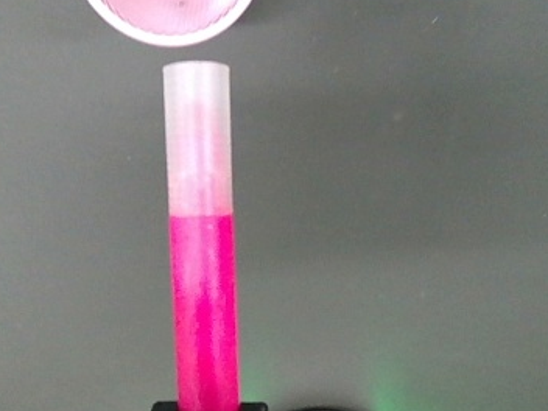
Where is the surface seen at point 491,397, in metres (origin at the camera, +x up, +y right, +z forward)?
(-0.209, 0.235, 0.652)

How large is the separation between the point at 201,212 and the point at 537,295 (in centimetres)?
50.3

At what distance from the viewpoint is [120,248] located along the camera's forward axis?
0.501 metres

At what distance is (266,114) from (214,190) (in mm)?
304

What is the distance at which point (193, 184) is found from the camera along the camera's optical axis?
140 millimetres

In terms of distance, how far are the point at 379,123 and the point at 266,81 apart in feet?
0.293

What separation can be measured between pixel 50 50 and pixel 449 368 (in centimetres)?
47.7

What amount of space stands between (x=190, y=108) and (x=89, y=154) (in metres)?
0.331

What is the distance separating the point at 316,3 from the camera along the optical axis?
15.51 inches

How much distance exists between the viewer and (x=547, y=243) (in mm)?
526

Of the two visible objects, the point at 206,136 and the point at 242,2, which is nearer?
the point at 206,136

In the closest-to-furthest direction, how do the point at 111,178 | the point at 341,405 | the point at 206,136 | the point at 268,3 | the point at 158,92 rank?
the point at 206,136, the point at 268,3, the point at 158,92, the point at 111,178, the point at 341,405

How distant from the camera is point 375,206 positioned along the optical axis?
49.1cm

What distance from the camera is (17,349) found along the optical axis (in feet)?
1.855

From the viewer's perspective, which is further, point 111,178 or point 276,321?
point 276,321

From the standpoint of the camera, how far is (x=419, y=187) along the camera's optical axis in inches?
19.02

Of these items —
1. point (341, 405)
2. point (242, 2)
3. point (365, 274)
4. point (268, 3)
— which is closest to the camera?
point (242, 2)

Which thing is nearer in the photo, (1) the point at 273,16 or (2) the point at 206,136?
(2) the point at 206,136

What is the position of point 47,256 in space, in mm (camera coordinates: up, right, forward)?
(-43, -191, 500)

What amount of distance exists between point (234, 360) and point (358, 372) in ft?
1.622

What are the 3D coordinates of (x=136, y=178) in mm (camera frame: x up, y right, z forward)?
(21, -106, 462)

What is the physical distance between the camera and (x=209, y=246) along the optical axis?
14.2cm

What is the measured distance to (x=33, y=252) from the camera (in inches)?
19.57
